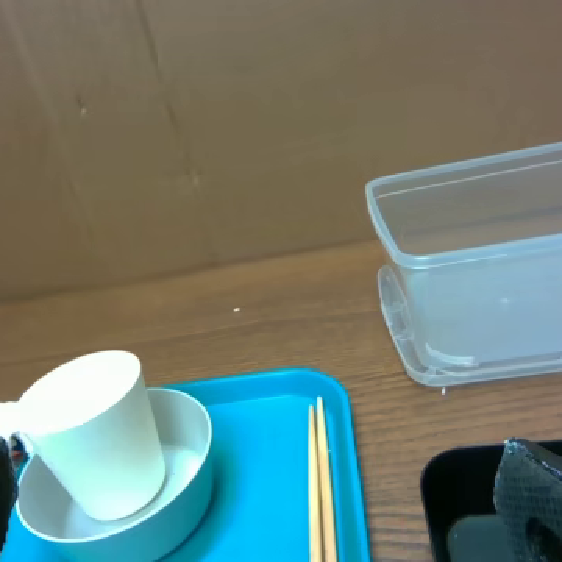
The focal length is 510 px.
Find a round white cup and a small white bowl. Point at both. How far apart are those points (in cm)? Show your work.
Round white cup: at (86, 414), depth ~ 28.3 cm
Small white bowl: at (135, 539), depth ~ 26.8 cm
Gap in the image plane ~ 7.0 cm
Depth gap = 28.3 - 26.8 = 1.5 cm
Distance = sqrt(gap in the image plane**2 + depth gap**2) = sqrt(7.0**2 + 1.5**2) = 7.2 cm
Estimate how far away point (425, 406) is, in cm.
35.7
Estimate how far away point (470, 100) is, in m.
0.54
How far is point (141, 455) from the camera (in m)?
0.30
